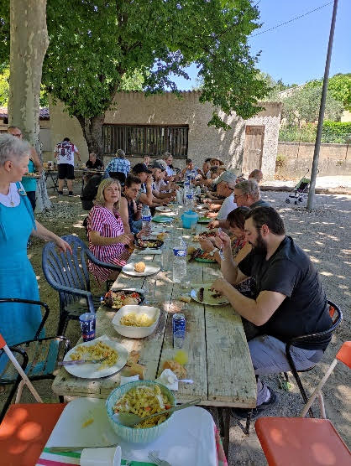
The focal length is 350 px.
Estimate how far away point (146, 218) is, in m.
4.086
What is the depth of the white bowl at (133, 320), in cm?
198.8
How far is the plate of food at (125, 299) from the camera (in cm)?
230.1
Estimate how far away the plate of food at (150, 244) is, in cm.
361.3
